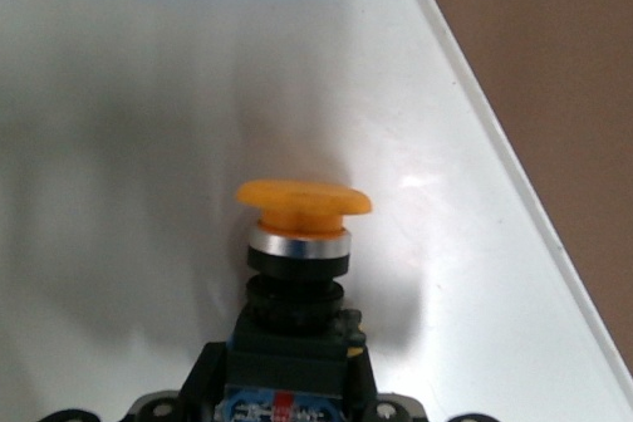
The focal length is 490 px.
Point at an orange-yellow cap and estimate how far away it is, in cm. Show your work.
Pixel: (297, 207)
Edges: (251, 205), (359, 213)
Size in pixels = √((359 - 251)² + (213 - 205)²) = 108 px
True size ≈ 3.1 cm
Depth = focal length · true size / size in pixels = 490 · 3.1 / 108 = 14.1 cm
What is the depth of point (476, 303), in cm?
16.1
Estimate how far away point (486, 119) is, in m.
0.368
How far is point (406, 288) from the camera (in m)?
0.162
